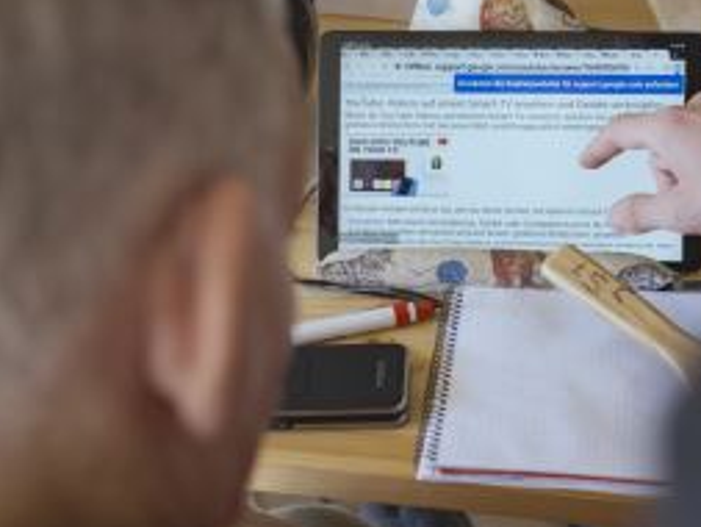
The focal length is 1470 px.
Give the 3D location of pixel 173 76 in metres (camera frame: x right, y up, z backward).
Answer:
(-0.06, 0.07, -0.52)

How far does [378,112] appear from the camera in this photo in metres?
1.21

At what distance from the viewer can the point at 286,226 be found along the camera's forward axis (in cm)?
65

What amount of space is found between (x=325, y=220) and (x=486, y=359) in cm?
20

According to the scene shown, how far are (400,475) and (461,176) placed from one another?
29cm

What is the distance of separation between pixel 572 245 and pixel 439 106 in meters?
0.16

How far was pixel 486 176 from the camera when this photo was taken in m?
1.20

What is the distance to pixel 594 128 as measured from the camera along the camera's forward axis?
46.8 inches

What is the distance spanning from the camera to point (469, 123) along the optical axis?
1.20m

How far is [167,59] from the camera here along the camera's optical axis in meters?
0.52

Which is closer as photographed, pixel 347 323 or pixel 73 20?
pixel 73 20

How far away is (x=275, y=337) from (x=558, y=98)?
0.59 meters

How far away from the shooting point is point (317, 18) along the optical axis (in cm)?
145

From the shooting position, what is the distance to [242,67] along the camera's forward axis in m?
0.54

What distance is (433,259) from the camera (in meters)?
1.20

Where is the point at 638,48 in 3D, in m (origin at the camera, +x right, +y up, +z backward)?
(0.24, 0.18, -1.19)

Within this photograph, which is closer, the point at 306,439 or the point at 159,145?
the point at 159,145

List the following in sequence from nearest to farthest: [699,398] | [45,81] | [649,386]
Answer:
[699,398], [45,81], [649,386]

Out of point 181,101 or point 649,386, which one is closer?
point 181,101

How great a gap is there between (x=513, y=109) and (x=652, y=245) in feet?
0.52

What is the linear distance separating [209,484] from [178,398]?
104 mm

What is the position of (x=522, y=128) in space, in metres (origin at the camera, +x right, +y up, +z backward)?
(0.14, 0.11, -1.20)

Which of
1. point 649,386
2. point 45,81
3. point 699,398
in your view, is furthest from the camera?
point 649,386
